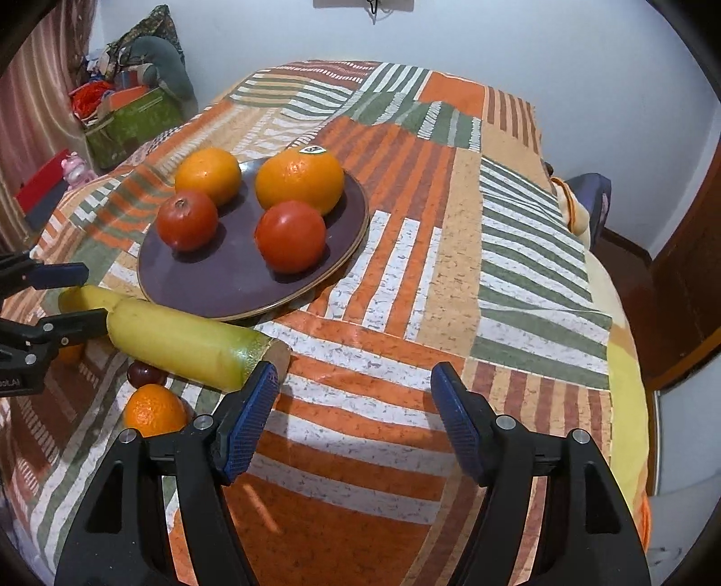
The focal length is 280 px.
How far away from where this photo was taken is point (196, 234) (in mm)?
177

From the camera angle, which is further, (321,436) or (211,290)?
(211,290)

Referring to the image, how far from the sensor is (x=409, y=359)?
0.150 m

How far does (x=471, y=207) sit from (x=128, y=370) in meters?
0.294

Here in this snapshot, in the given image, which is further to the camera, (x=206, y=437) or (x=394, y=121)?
(x=394, y=121)

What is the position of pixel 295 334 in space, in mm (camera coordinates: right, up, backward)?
(-32, -20, -153)

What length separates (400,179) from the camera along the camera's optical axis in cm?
25.1

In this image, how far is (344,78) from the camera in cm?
38.2

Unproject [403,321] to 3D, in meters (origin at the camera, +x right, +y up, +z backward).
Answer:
(0.029, -0.013, -0.157)

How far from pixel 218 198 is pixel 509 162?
36.1 centimetres

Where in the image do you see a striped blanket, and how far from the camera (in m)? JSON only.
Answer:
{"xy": [451, 271], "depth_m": 0.181}

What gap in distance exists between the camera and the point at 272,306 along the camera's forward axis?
0.150 m

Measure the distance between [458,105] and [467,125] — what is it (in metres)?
0.061

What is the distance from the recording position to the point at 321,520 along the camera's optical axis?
0.095 m

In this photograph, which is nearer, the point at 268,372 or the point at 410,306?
the point at 268,372

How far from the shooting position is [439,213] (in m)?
0.220

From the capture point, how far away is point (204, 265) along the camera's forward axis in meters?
0.190

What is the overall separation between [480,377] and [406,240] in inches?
4.28
